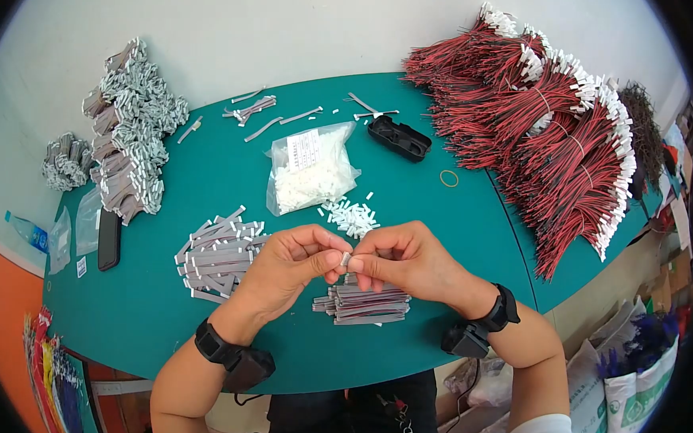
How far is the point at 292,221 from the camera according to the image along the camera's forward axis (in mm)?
346

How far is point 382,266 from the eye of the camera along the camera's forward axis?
218 millimetres

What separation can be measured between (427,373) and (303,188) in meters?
0.450

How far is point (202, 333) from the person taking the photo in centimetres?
20.2

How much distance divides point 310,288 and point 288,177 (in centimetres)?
15.7

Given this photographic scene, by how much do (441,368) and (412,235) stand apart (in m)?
1.038

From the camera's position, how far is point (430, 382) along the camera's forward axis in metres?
0.412

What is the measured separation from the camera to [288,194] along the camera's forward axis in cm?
33.7

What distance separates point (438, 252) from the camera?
0.700 feet

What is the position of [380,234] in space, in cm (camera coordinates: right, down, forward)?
(3.2, 1.7, 22.6)

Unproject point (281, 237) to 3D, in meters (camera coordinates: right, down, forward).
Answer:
(-0.064, 0.021, 0.238)

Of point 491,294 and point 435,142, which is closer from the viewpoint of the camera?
point 491,294

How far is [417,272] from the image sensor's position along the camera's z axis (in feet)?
0.688

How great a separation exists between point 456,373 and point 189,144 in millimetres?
1227

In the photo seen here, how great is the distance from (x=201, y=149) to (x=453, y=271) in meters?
0.482

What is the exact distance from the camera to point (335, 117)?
1.455 ft

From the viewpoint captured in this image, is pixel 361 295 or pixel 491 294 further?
pixel 361 295

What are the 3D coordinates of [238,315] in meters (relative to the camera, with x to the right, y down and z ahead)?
(-0.105, 0.098, 0.209)

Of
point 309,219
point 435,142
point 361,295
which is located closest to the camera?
point 361,295

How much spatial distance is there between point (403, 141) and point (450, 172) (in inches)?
3.73

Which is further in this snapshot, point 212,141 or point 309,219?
point 212,141

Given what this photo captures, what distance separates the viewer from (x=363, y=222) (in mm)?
341

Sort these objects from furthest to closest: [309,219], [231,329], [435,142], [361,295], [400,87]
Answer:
[400,87]
[435,142]
[309,219]
[361,295]
[231,329]
